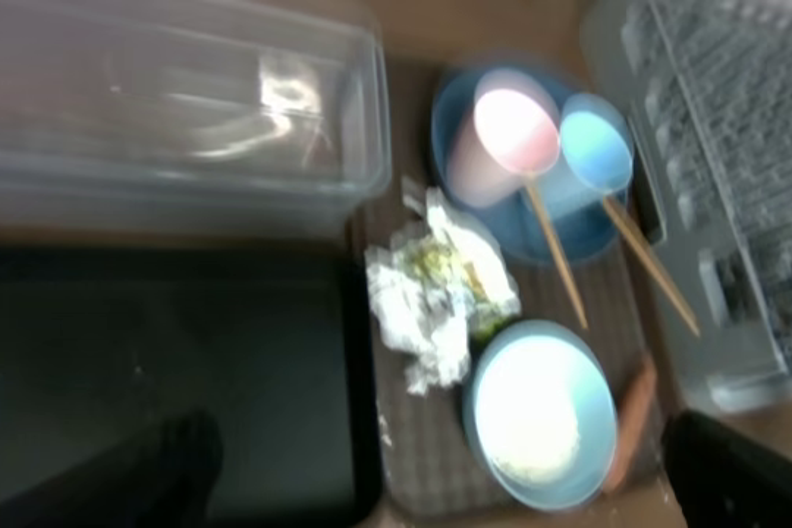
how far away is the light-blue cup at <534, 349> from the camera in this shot Maybe 37.4 centimetres.
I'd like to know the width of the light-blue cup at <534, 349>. roughly 12.7 centimetres
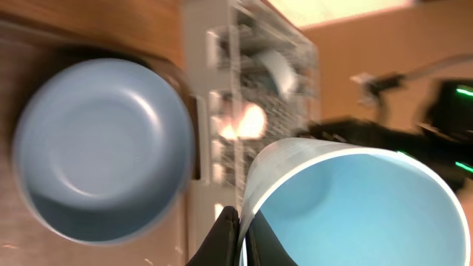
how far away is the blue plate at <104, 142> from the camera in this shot Maybe 29.5 centimetres.
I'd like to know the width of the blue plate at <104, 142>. roughly 19.0 centimetres
